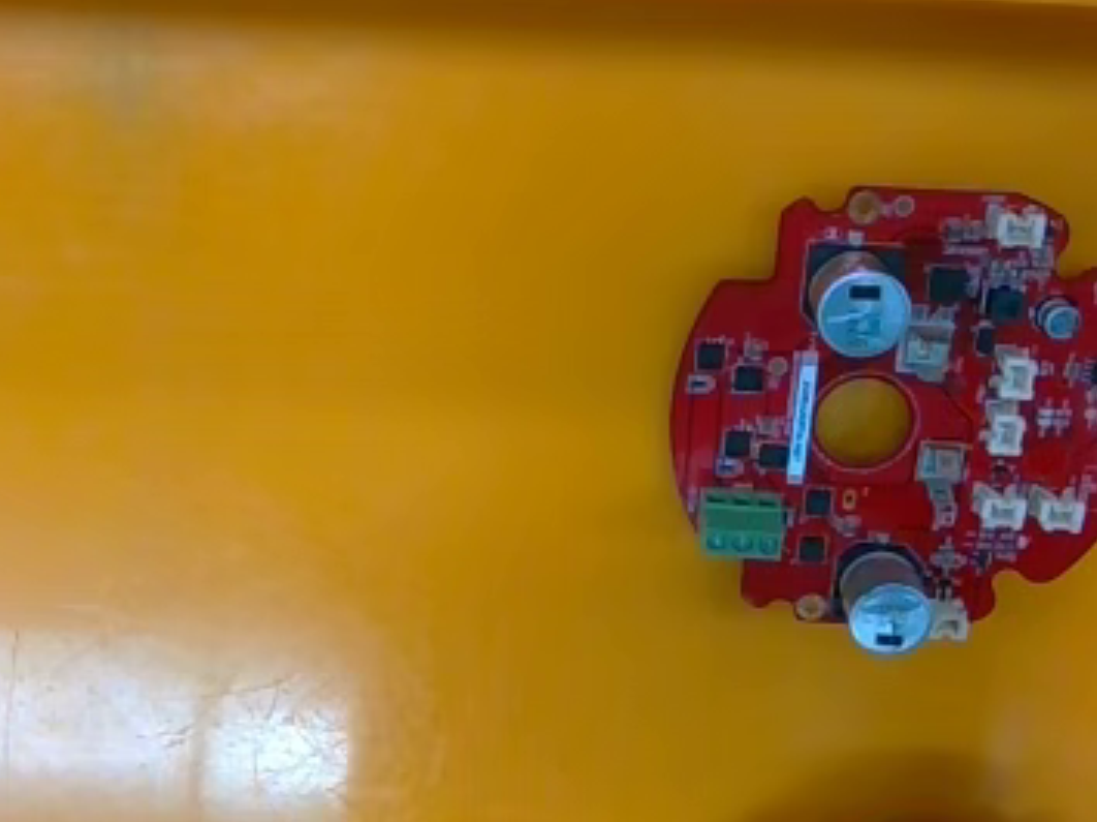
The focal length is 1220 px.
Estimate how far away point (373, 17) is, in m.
0.213
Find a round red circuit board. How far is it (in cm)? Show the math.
Position in the image: (1024, 407)
Edges: (912, 190), (912, 643)
Span in pixels = 643 - 190 = 453 px
True span ~ 8.6 cm
Distance from the camera = focal length * true span / span in pixels = 1220 * 8.6 / 453 = 23.2 cm
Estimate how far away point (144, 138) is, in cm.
22.0
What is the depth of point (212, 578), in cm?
25.8
